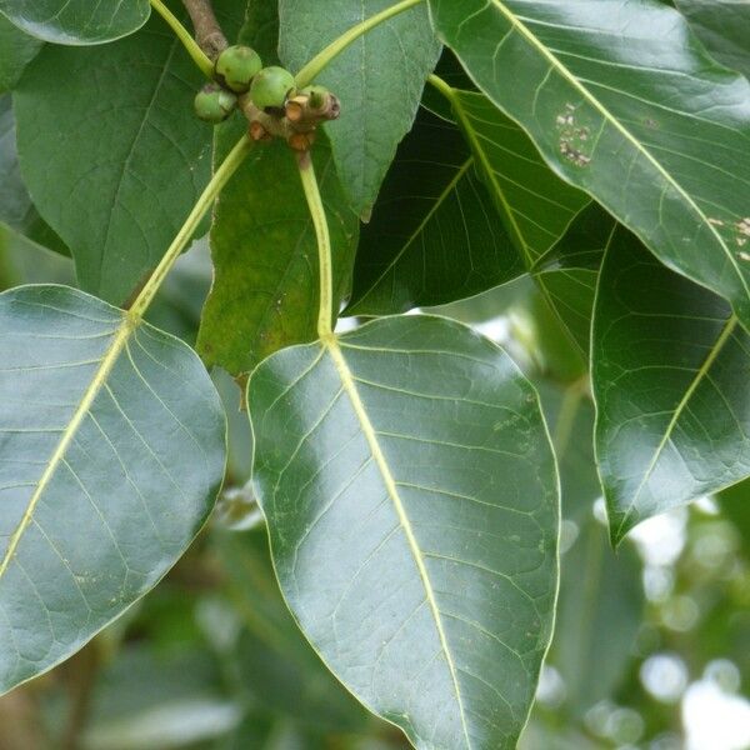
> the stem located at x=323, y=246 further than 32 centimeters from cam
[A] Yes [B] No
[A]
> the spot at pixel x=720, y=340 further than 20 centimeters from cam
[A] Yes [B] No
[A]
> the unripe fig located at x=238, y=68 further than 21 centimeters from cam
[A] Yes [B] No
[A]
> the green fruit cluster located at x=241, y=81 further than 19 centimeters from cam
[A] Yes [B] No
[A]
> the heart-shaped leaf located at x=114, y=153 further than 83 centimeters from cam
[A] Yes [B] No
[B]
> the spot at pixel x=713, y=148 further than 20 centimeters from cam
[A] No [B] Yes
[B]
